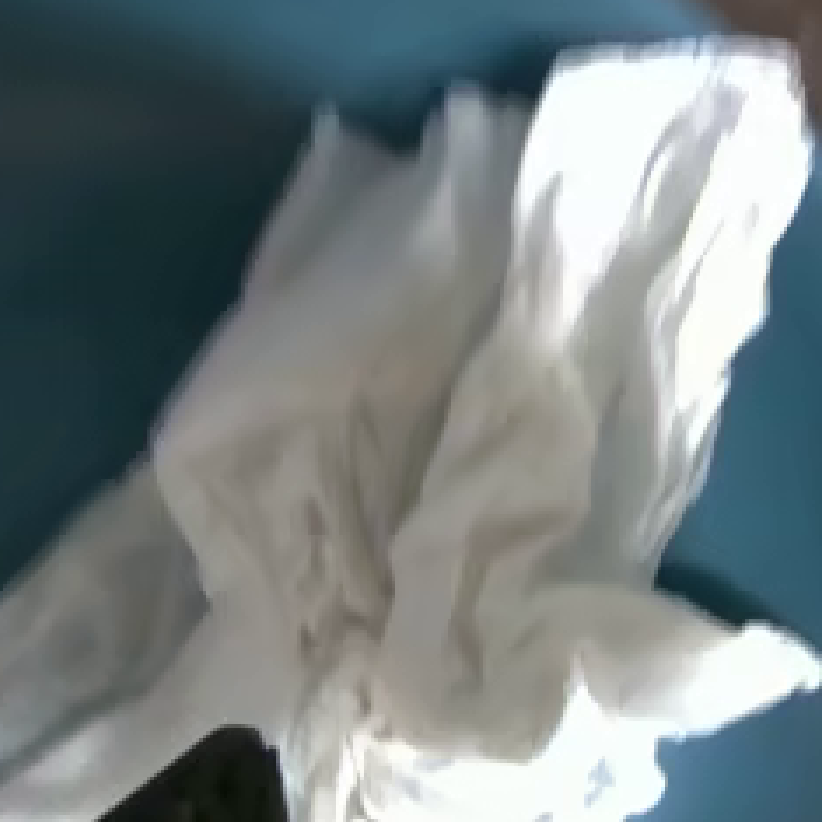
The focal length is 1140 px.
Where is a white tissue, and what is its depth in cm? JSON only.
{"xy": [442, 417], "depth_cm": 12.7}
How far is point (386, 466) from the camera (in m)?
0.13
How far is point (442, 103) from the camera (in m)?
0.13
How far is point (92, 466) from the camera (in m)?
0.15
